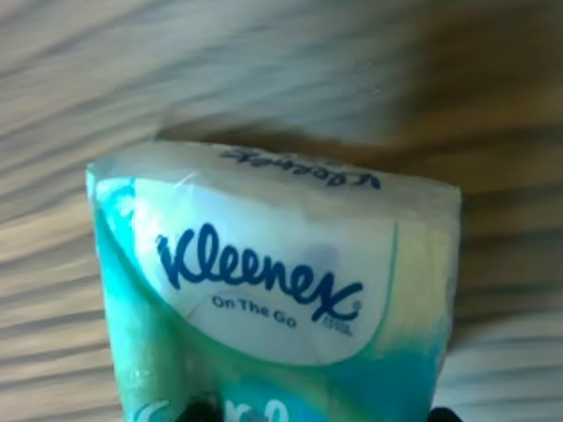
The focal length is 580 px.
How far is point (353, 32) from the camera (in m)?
0.090
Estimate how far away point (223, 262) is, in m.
0.082
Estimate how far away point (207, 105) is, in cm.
9.7
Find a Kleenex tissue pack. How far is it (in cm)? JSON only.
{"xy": [277, 253], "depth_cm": 8.0}
